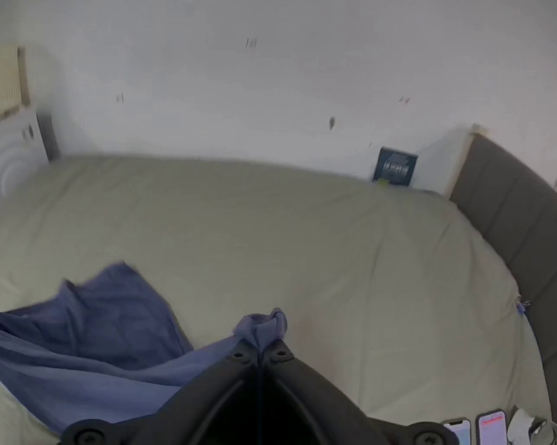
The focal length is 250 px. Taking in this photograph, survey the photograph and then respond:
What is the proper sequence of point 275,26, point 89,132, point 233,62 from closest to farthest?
point 275,26, point 233,62, point 89,132

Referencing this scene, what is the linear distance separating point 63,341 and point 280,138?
3.209 ft

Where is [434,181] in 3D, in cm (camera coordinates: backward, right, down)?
(-98.3, 72.0, -19.8)

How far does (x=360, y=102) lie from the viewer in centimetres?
86.1

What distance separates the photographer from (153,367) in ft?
0.958

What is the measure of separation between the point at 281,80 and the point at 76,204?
86.7cm

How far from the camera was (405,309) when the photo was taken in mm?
441

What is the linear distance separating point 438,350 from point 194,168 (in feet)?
3.036

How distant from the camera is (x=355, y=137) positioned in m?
0.944

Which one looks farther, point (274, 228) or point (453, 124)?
point (453, 124)

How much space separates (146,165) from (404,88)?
107.0 cm

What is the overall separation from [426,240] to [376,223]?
0.158m

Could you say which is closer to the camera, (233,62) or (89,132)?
(233,62)

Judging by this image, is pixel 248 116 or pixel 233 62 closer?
pixel 233 62

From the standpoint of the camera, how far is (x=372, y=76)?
0.794 m

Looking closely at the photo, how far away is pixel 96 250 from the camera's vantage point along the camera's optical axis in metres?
0.493

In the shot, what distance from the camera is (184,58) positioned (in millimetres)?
817

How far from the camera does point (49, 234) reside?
512 mm

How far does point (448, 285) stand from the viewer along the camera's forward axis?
488 millimetres

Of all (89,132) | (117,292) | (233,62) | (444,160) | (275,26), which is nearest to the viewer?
(117,292)

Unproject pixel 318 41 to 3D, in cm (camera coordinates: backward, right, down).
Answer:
(-74.6, 15.6, -67.1)

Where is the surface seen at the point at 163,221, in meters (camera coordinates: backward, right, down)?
(-0.607, -0.306, -0.006)

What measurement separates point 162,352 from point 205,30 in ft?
3.485
